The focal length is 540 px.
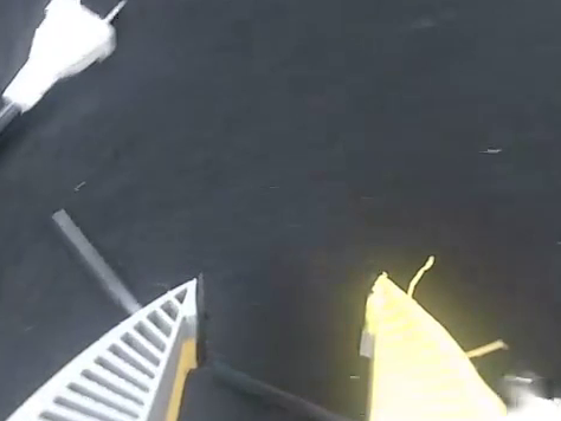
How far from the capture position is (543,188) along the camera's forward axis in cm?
22.6

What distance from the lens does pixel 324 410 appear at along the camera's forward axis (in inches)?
7.07

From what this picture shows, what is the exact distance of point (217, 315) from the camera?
18.1cm

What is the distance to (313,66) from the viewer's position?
0.728 feet

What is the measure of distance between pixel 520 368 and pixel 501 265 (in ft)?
0.12

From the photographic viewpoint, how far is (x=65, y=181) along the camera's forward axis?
18.4 centimetres

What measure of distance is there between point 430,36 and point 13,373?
0.21 metres

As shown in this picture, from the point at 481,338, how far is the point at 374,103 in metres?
0.10

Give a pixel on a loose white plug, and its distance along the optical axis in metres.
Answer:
[68, 39], 0.196 metres

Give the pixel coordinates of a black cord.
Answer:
[276,397]

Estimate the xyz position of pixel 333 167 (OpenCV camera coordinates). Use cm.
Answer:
(2.0, -1.7, 20.9)

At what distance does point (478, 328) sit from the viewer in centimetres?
20.1

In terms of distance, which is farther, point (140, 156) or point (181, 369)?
point (140, 156)

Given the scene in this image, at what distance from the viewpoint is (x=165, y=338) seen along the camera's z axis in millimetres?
101

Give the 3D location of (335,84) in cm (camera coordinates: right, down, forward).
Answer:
(2.2, -5.1, 22.1)

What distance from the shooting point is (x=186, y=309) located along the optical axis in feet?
0.36

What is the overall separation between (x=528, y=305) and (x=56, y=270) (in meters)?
0.17

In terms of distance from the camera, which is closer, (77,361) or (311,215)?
(77,361)

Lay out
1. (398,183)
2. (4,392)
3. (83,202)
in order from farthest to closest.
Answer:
(398,183)
(83,202)
(4,392)
